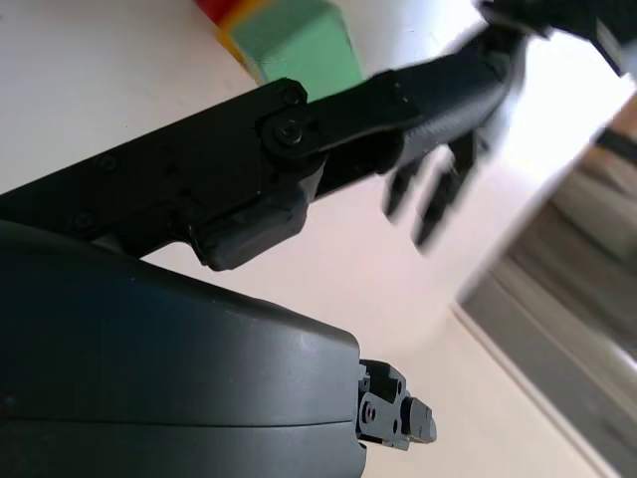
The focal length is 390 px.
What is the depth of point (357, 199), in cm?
46.1
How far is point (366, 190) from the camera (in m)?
0.459
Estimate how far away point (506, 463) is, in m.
1.056
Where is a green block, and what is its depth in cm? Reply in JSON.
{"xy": [295, 39], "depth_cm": 21.9}
